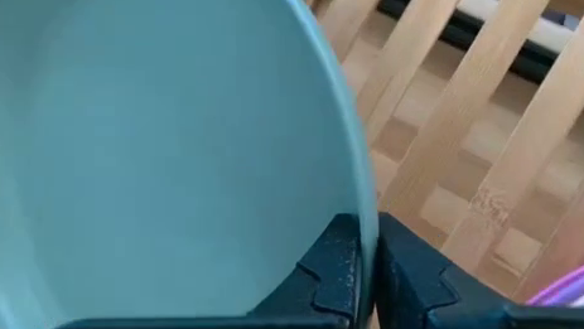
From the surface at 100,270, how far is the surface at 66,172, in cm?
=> 4 cm
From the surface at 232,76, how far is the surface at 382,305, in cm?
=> 8 cm
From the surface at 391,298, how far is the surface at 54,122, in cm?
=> 16 cm
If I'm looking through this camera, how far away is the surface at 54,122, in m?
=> 0.18 m
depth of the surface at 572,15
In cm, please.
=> 13 cm
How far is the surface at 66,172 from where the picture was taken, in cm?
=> 18 cm
